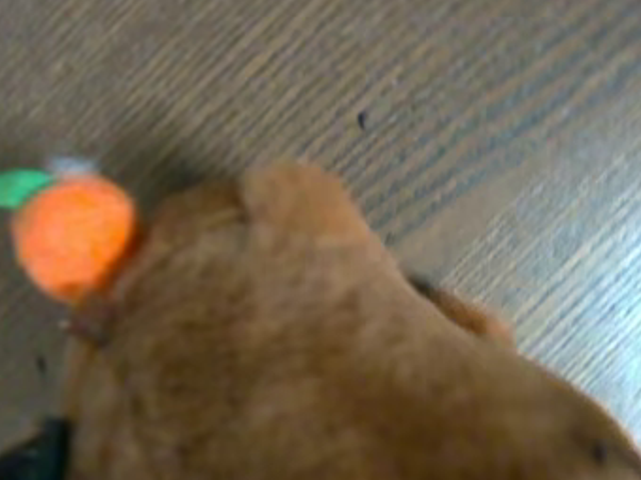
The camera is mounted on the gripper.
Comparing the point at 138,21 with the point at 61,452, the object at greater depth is the point at 138,21.
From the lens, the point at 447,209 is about 144 mm away.
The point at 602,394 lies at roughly 144 mm from the camera.
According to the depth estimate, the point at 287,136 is 146 mm from the camera.
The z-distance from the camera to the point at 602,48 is 142 mm.
